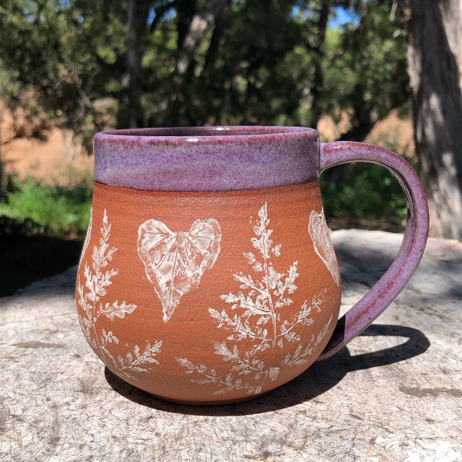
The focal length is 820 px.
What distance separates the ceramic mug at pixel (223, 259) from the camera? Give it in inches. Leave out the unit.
10.9
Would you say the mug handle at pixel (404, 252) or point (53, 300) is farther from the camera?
point (53, 300)
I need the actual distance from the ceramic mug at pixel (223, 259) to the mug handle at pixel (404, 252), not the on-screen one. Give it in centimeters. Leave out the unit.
8.1
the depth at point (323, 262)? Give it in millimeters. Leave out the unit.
296
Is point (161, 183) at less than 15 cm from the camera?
No.
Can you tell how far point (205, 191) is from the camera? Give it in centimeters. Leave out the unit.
27.7
